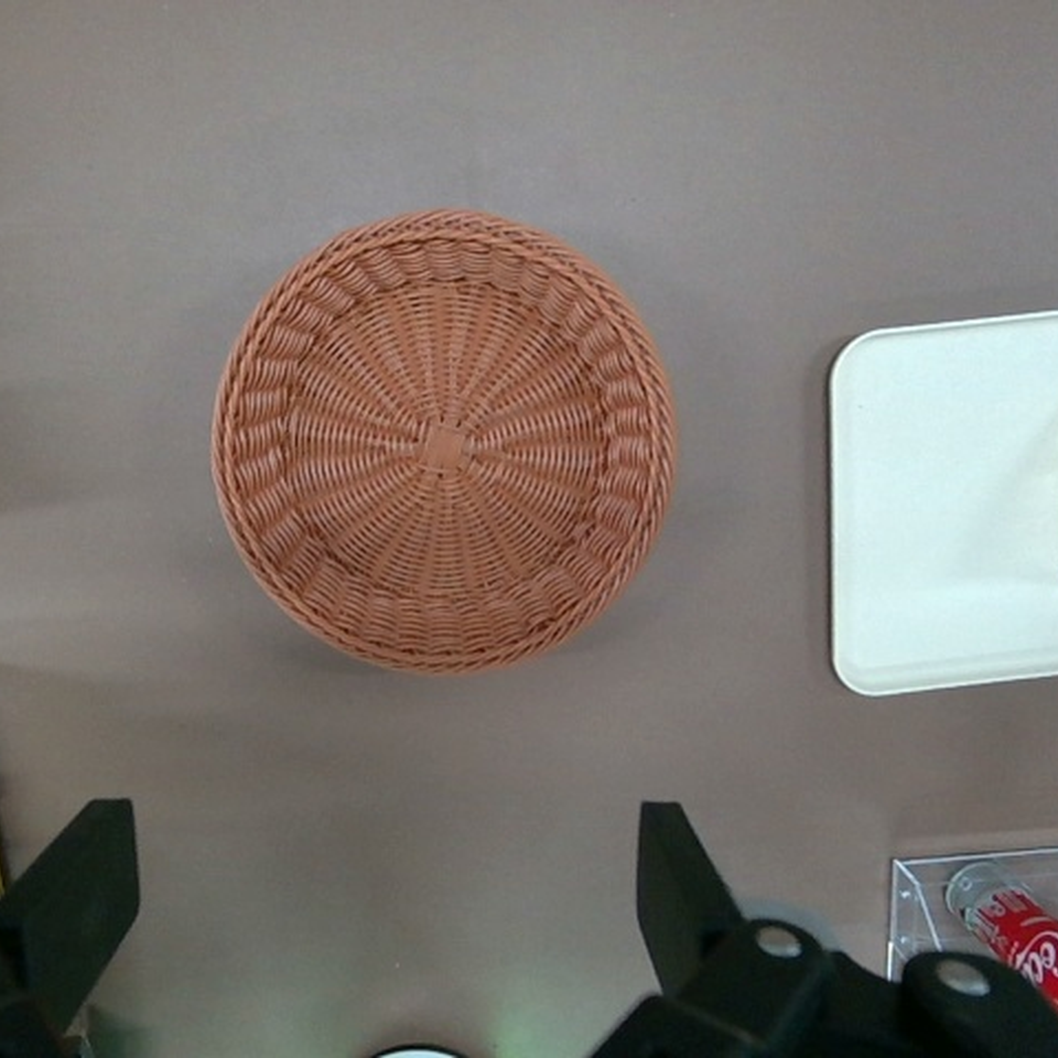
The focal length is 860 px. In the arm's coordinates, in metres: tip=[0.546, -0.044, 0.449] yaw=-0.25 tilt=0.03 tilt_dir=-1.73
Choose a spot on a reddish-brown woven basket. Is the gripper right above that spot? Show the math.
Reddish-brown woven basket: pixel (444, 450)
Going straight down, the gripper lands at: (434, 496)
Error right in the picture ≈ 0.007 m
Error up in the picture ≈ 0.031 m
Picture right, in the arm's axes = (cos(yaw), sin(yaw)) = (cos(-0.25), sin(-0.25)) = (0.969, -0.247)
Picture up, in the arm's axes = (-sin(yaw), cos(yaw)) = (0.247, 0.969)
Move = error right * picture right + error up * picture up = 0.007 * (0.969, -0.247) + 0.031 * (0.247, 0.969) = (0.014, 0.028) m
Target = tip + move = (0.546, -0.044) + (0.014, 0.028) = (0.560, -0.016) m
Length of the move = sqrt(0.014^2 + 0.028^2) = 0.031 m
Lined up (within 0.02 m)? 0.031 >= 0.02, so no
